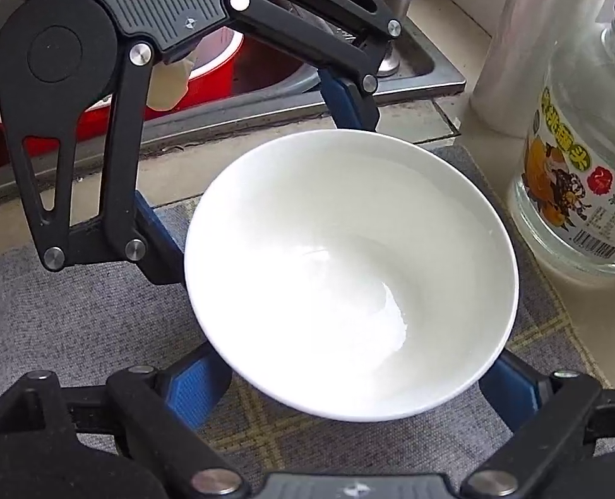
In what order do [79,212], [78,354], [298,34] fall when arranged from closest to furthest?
[298,34]
[78,354]
[79,212]

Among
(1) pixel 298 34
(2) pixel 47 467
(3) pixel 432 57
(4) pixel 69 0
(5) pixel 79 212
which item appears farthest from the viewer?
(3) pixel 432 57

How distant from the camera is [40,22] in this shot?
112mm

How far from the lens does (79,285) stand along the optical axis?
0.203 m

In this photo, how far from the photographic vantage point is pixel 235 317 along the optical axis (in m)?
0.136

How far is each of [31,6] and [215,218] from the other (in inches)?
3.52

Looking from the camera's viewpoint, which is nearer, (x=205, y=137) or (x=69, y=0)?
(x=69, y=0)

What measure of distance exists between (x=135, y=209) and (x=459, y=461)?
155 mm

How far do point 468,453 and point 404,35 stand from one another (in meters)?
0.297

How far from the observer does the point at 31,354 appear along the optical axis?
183 mm

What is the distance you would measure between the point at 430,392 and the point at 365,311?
0.045 m

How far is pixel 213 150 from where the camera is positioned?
0.259 metres

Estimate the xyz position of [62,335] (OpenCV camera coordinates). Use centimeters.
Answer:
(-11.2, 3.9, 19.1)

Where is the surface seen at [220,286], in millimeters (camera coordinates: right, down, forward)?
(-26, 11, 137)

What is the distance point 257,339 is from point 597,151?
152 millimetres

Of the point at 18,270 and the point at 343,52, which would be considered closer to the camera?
the point at 343,52

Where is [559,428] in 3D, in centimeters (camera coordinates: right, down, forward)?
(4.1, 3.1, 6.7)

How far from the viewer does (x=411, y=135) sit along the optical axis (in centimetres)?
27.5

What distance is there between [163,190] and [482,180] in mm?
177

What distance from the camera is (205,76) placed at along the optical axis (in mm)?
287

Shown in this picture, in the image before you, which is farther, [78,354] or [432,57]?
[432,57]

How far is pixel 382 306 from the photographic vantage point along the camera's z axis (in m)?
0.162

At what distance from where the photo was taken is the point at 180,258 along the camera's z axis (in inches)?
5.78
